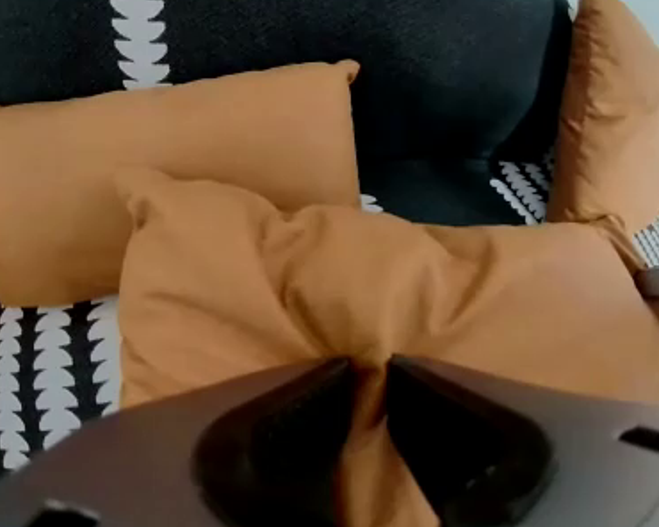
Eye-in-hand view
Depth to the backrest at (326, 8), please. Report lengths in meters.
roughly 0.166 m
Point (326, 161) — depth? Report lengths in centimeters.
roughly 20.3 cm
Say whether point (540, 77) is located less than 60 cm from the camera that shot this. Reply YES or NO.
YES
